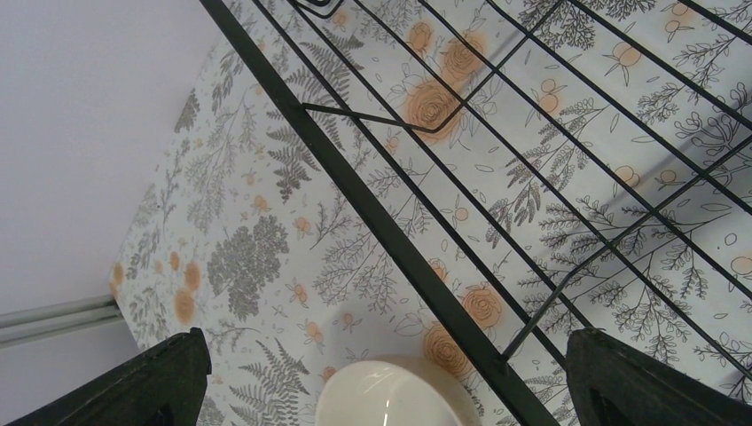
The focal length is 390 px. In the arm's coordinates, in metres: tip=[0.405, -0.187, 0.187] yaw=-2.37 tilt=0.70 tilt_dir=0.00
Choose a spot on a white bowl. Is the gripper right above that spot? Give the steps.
White bowl: at (390, 390)
Spot straight below the gripper: (528, 270)
Error right in the picture ~ -0.096 m
Error up in the picture ~ -0.091 m
Picture right, in the arm's axes = (cos(yaw), sin(yaw)) = (cos(-2.37), sin(-2.37)) = (-0.717, -0.697)
Picture up, in the arm's axes = (-sin(yaw), cos(yaw)) = (0.697, -0.717)
Move = error right * picture right + error up * picture up = -0.096 * (-0.717, -0.697) + (-0.091) * (0.697, -0.717) = (0.005, 0.132) m
Target = tip + move = (0.405, -0.187) + (0.005, 0.132) = (0.410, -0.055) m
Length of the move = sqrt(0.005**2 + 0.132**2) = 0.132 m
Lined up (within 0.02 m)? 0.132 >= 0.02, so no
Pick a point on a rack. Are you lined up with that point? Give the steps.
Rack: at (489, 359)
Spot straight below the gripper: (528, 270)
Error right in the picture ~ 0.019 m (measured in the arm's xy plane; from this camera angle, the point appears left of the landing spot)
Error up in the picture ~ -0.006 m
Picture right, in the arm's axes = (cos(yaw), sin(yaw)) = (cos(-2.37), sin(-2.37)) = (-0.717, -0.697)
Picture up, in the arm's axes = (-sin(yaw), cos(yaw)) = (0.697, -0.717)
Move = error right * picture right + error up * picture up = 0.019 * (-0.717, -0.697) + (-0.006) * (0.697, -0.717) = (-0.018, -0.009) m
Target = tip + move = (0.405, -0.187) + (-0.018, -0.009) = (0.387, -0.196) m
Length of the move = sqrt((-0.018)**2 + (-0.009)**2) = 0.02012 m
Lined up (within 0.02 m)? 0.02012 >= 0.02, so no
